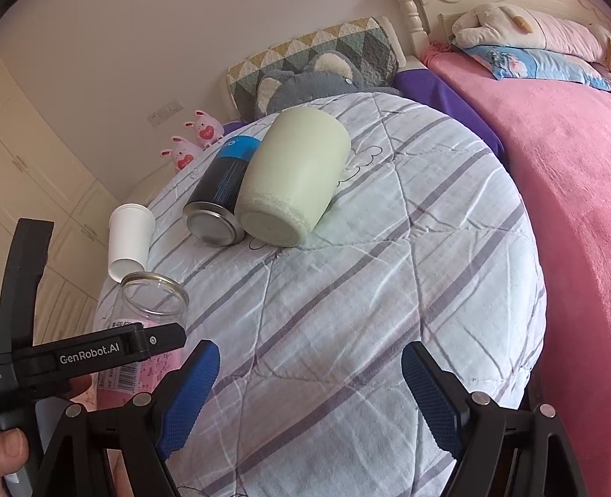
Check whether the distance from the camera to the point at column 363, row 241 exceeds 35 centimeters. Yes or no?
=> no
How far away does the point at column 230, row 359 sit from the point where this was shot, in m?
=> 0.173 meters
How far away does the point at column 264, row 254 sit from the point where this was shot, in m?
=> 0.227 meters
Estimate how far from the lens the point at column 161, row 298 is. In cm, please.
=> 19.2 centimeters
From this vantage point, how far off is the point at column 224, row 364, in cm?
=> 17.2 centimeters
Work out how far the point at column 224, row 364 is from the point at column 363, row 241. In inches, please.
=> 5.2 inches
